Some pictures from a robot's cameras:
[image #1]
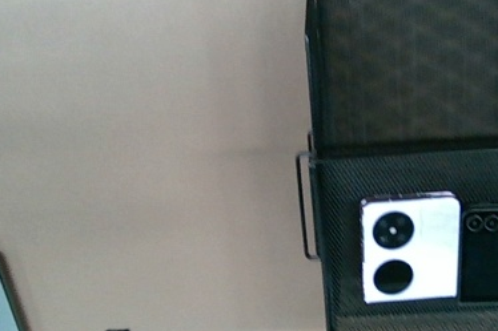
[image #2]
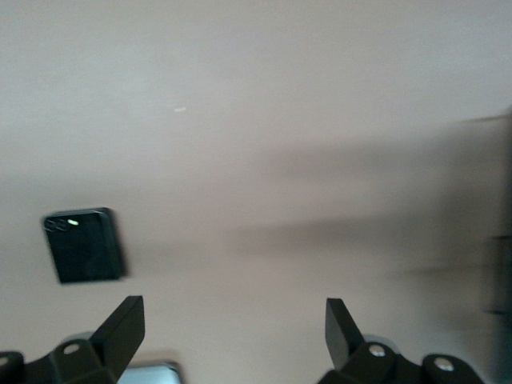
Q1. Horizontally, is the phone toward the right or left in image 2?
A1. left

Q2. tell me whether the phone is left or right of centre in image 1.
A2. right

